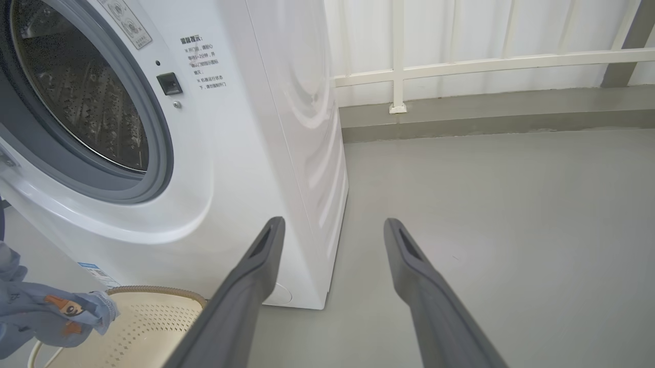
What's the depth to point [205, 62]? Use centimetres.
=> 22.4 centimetres
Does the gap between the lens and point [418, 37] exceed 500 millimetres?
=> yes
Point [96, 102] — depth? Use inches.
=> 20.3 inches
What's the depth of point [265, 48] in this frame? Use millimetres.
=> 267 millimetres
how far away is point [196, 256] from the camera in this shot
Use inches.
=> 16.6 inches
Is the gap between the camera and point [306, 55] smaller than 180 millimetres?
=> no
